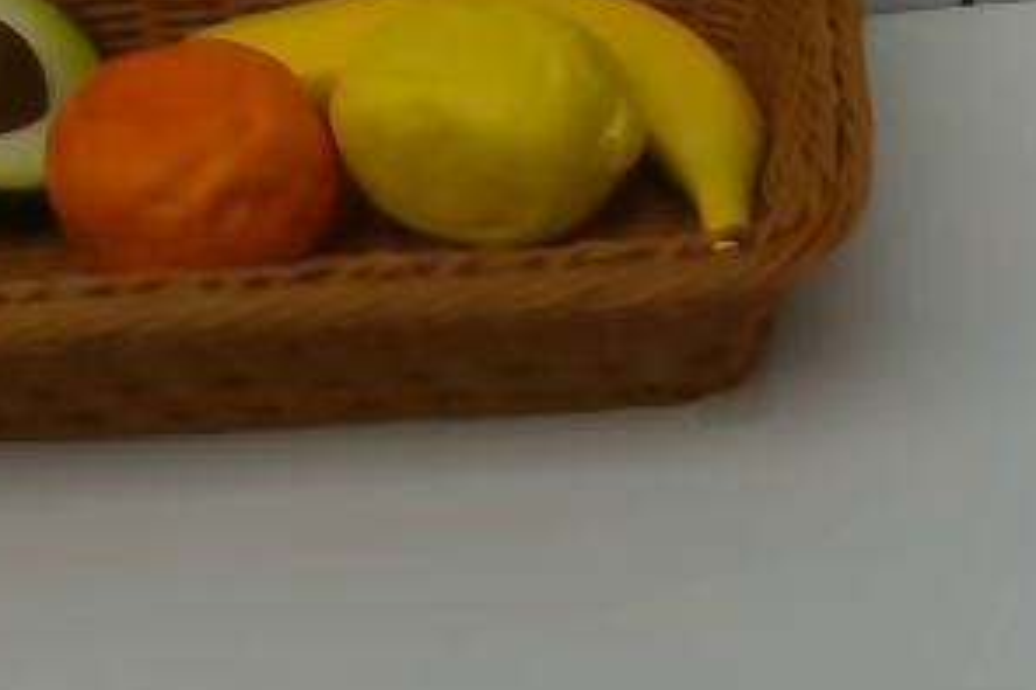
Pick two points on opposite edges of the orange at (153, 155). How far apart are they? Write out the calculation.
True size ≈ 7.3 cm
Edge pixels: (46, 159), (333, 149)
Apparent size = sqrt((333 - 46)^2 + (159 - 149)^2) = 287 px
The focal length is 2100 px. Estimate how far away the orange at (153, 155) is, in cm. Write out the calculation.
Distance from the camera = focal length * true size / apparent size = 2100 * 7.3 / 287 = 53.4 cm
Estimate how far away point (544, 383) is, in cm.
54.1
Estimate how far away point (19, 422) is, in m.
0.554
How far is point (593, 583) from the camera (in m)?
0.515
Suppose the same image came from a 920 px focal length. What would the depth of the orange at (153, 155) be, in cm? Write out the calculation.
Distance from the camera = focal length * true size / apparent size = 920 * 7.3 / 287 = 23.4 cm
